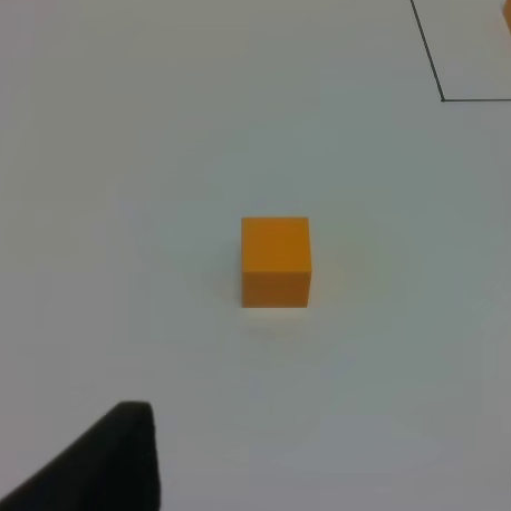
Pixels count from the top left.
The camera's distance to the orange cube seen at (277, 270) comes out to 14.9 in.
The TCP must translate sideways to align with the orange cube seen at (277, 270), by 1.2 in left.
